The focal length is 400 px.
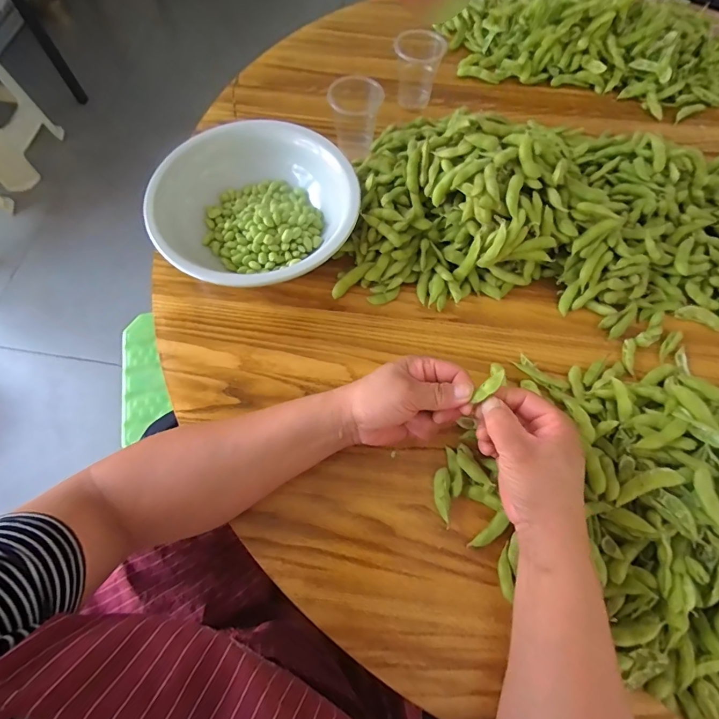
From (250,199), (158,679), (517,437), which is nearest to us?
(158,679)

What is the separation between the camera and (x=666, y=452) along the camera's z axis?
35.1 centimetres

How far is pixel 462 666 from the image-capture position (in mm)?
332

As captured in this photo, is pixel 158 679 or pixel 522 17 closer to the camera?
pixel 158 679

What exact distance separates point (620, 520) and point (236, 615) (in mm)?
383

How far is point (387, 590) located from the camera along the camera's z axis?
1.151 ft

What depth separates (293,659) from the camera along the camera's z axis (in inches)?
14.36

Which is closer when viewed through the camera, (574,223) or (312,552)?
(312,552)

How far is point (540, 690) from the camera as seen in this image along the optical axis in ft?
0.912

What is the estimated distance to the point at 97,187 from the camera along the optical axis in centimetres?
161.4

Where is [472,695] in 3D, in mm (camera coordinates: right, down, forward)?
(92, 271, 324)

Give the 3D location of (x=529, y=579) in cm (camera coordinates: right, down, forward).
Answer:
(12.5, 16.1, 29.5)

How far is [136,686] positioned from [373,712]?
314 mm

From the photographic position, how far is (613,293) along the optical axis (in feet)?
1.441

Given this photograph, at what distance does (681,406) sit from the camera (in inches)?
14.44

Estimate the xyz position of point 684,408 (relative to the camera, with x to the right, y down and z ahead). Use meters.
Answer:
(0.295, 0.044, 0.365)

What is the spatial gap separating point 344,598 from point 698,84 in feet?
2.718

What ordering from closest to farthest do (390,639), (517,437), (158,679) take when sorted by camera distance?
(158,679), (517,437), (390,639)

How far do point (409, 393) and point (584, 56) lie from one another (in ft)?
1.995

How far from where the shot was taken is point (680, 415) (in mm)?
359

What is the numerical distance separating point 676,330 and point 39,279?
1.580m

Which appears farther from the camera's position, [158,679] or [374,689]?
[374,689]

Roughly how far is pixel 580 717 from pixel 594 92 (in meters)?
0.750
